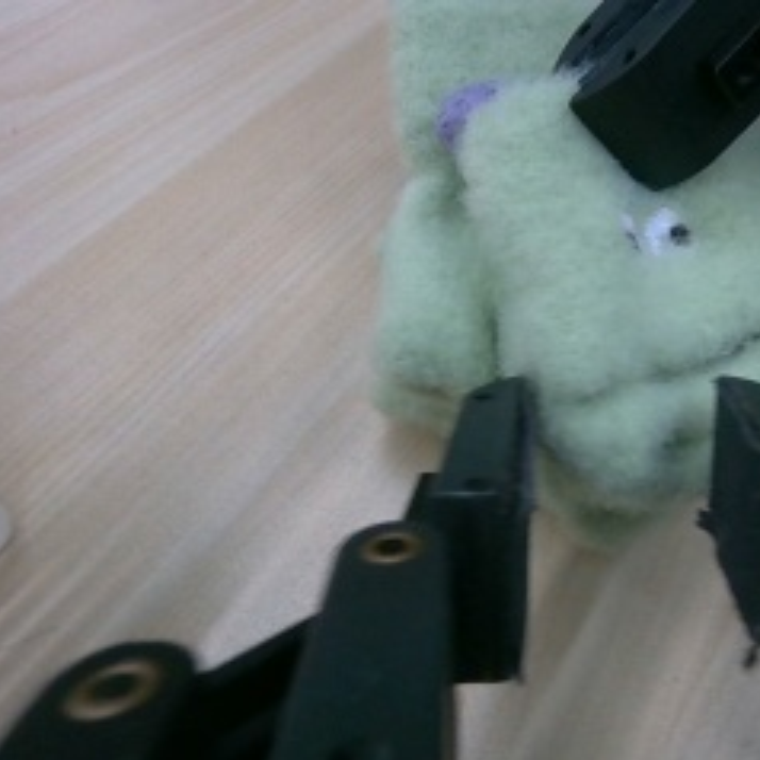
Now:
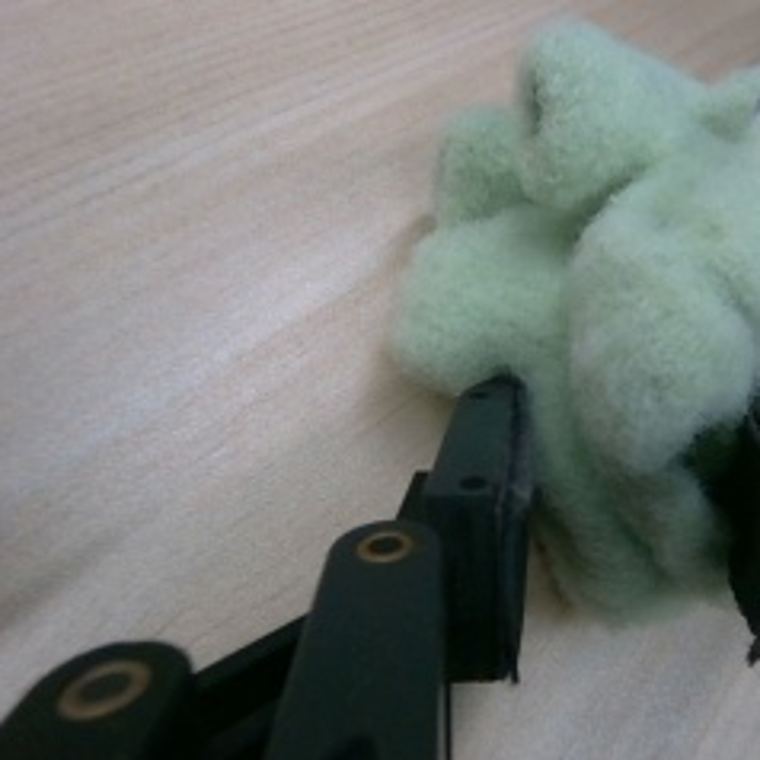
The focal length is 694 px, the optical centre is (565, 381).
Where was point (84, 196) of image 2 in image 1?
[181, 374]
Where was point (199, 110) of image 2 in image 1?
[239, 292]
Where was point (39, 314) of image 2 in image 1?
[170, 454]
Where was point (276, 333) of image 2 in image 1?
[316, 421]
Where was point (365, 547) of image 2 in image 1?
on the gripper
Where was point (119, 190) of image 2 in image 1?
[201, 362]
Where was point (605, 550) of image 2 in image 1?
[565, 502]
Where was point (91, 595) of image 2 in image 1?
[232, 617]
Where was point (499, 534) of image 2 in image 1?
on the gripper
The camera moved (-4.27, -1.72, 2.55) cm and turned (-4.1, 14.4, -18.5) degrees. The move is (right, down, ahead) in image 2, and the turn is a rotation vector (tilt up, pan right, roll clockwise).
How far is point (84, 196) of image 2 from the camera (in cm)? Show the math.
In image 1: (181, 374)
Lens distortion: small
Corrected for the turn = (181, 374) rotated by (4.1, -14.4, 18.5) degrees = (-55, 139)
Parallax in x = -55 - 84 = -139 px
Pixels from centre = -55 - 565 = -620 px
Depth = (focal length · move right - pixels from centre · move ahead) / parallax = (694 · (-4.27) - (-620) · 2.55) / (-139) = (-2963.38 - (-1581)) / (-139) = -1382.38 / (-139) = 9.9 cm
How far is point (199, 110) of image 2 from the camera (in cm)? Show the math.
In image 1: (239, 292)
Lens distortion: small
Corrected for the turn = (239, 292) rotated by (4.1, -14.4, 18.5) degrees = (52, 73)
Parallax in x = 52 - 199 = -147 px
Pixels from centre = 52 - 565 = -513 px
Depth = (focal length · move right - pixels from centre · move ahead) / parallax = (694 · (-4.27) - (-513) · 2.55) / (-147) = (-2963.38 - (-1308.15)) / (-147) = -1655.23 / (-147) = 11.3 cm
